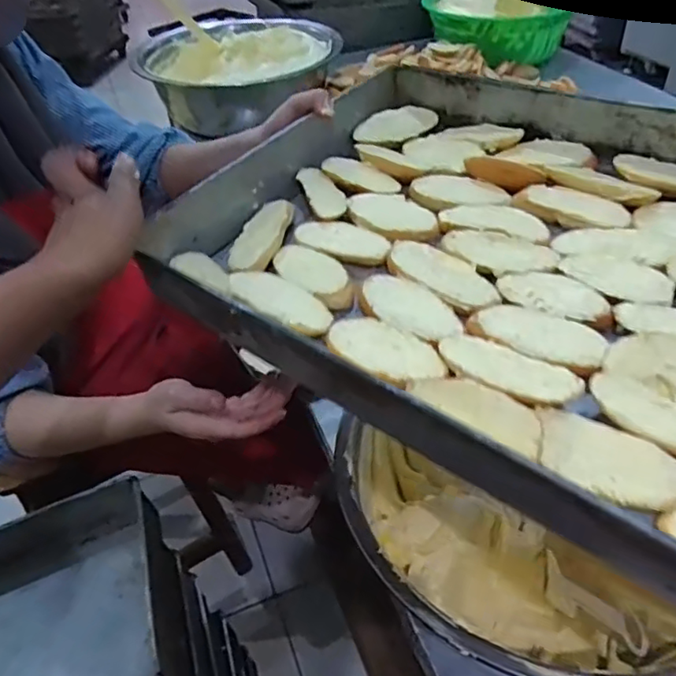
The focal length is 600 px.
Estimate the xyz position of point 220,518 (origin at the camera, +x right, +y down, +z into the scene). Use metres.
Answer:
(-0.232, 0.356, 1.183)

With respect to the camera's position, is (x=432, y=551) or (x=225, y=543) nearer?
(x=432, y=551)

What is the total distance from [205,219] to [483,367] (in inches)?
10.99

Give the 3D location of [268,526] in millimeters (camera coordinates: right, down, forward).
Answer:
(-154, 417, 1327)

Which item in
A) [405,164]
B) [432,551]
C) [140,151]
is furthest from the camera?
[140,151]

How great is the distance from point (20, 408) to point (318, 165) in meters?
0.375

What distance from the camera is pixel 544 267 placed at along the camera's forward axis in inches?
17.83

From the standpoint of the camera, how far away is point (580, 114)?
53.7 centimetres

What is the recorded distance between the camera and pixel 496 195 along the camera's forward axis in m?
0.534

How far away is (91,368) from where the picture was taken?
80.7cm

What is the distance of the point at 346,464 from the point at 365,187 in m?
0.256

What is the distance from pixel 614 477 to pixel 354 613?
0.975 metres

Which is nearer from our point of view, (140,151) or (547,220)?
(547,220)

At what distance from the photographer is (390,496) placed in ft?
2.094

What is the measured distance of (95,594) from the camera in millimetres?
551

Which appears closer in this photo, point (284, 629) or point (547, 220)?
point (547, 220)

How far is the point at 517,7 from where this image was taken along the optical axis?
1659 mm

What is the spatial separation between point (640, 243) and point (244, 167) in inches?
13.27

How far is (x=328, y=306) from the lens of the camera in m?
0.452

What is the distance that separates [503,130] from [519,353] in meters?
0.280

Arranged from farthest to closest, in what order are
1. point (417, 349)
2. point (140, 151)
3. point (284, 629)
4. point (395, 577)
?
point (284, 629) → point (140, 151) → point (395, 577) → point (417, 349)

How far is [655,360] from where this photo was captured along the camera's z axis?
1.208ft

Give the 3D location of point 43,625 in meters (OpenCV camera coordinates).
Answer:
(-0.269, 0.263, 0.551)
